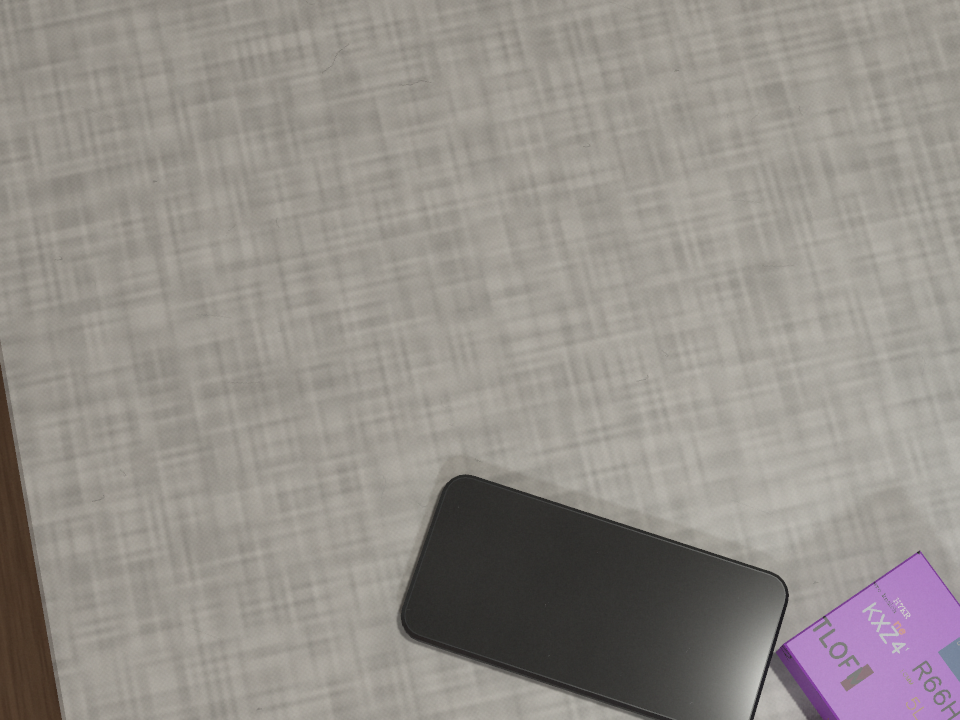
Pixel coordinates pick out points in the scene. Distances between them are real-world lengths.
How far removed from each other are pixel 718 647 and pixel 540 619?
0.073 m

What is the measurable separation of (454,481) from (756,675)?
0.482ft

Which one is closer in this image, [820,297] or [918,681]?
[918,681]

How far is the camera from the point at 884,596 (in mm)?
871

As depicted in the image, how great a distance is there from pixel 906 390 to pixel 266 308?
27.5 cm

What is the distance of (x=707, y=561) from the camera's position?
893 millimetres

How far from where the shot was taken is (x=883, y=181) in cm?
94.7

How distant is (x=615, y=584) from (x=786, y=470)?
8.9 centimetres

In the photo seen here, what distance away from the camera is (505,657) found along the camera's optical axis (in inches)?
34.75

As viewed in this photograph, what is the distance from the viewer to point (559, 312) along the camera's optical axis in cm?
93.1

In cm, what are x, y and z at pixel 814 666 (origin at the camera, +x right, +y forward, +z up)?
(13.3, 86.3, -12.2)

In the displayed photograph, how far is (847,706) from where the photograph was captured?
0.859 m

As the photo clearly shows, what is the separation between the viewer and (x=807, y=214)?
94.3 centimetres

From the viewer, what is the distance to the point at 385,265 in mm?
937

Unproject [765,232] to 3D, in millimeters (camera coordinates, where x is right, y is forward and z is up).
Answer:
(124, 940, 55)

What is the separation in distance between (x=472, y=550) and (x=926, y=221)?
9.65 inches

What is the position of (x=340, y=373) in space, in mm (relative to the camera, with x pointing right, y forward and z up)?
(-59, 924, -6)

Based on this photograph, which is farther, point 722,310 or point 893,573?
point 722,310

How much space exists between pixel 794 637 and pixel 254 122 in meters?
0.324

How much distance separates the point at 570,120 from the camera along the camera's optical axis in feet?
3.133
